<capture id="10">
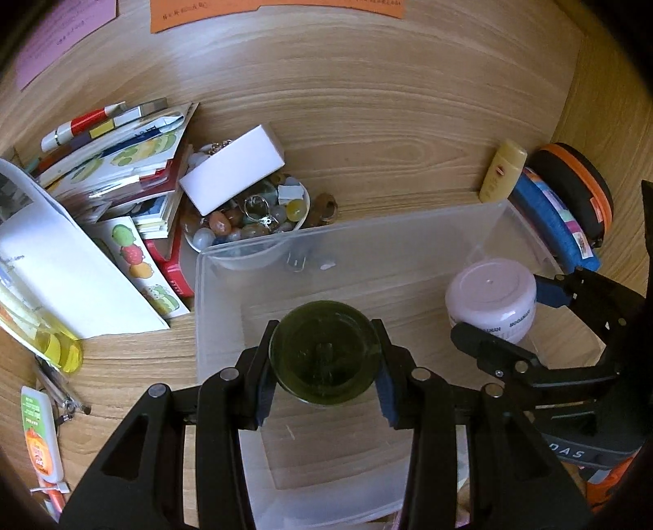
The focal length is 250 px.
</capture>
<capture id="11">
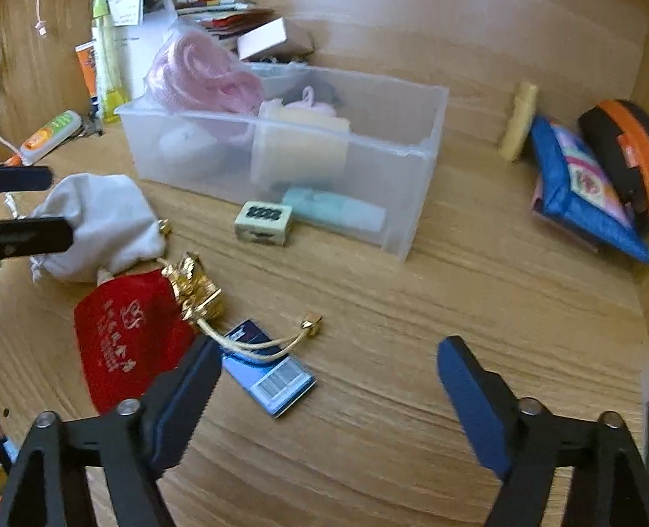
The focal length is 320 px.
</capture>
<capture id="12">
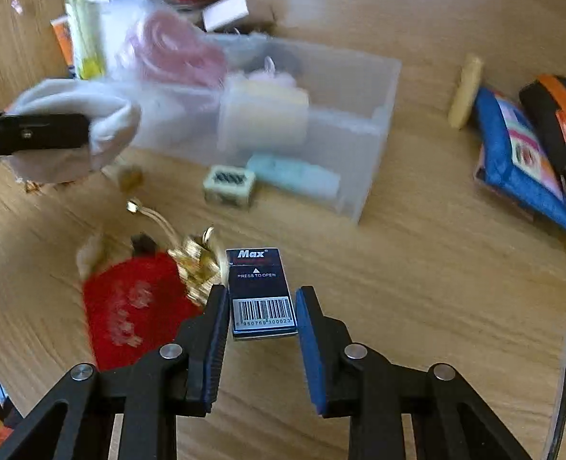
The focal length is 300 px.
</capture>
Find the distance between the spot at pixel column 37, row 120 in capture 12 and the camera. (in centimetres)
Approximately 10.1cm.
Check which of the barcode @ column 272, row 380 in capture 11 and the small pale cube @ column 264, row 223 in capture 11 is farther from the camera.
The small pale cube is further away.
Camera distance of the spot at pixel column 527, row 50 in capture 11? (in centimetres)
Looks like 26.2cm.
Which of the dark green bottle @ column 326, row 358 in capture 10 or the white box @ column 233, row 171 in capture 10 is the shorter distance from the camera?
That would be the dark green bottle.
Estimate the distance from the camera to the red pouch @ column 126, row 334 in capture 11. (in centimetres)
The red pouch @ column 126, row 334 in capture 11 sits about 13.1cm away.
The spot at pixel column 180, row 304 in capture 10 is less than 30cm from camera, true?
Yes
